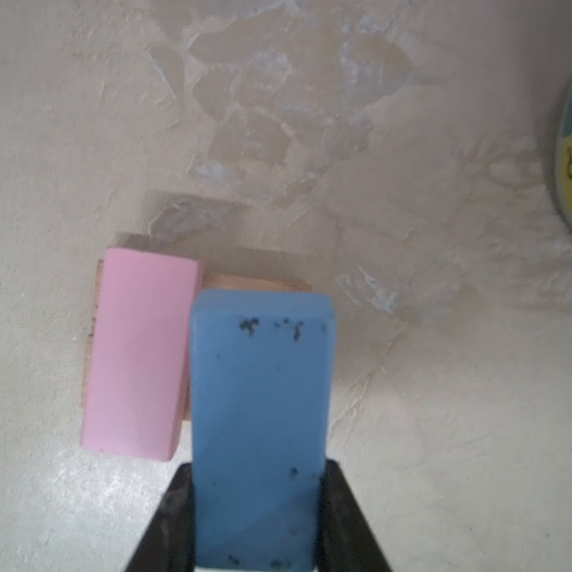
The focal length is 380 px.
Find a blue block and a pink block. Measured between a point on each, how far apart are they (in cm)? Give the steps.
Blue block: pixel (262, 338), depth ≈ 7.5 cm
Pink block: pixel (138, 375), depth ≈ 11.8 cm
Offset in the image plane ≈ 4.2 cm
Depth offset = 11.8 − 7.5 = 4.3 cm
Straight-line distance = √(offset in the image plane² + depth offset²) = √(4.2² + 4.3²) = 6.0 cm
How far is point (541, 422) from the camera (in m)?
0.149
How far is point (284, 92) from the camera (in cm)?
14.5
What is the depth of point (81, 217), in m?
0.146
